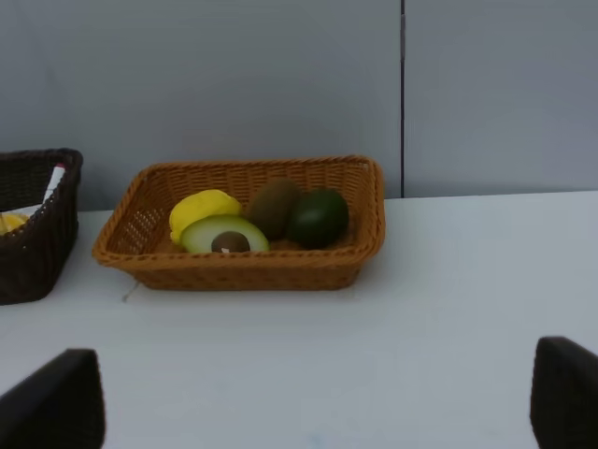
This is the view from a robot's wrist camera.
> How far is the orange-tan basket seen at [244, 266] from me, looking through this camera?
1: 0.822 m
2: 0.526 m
2
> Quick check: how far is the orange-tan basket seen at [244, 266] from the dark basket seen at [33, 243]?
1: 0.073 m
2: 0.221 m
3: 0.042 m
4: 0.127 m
2
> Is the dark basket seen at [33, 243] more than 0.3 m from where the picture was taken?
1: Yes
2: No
1
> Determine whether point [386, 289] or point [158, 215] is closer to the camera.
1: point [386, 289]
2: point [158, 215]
1
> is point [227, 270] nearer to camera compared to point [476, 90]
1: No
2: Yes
2
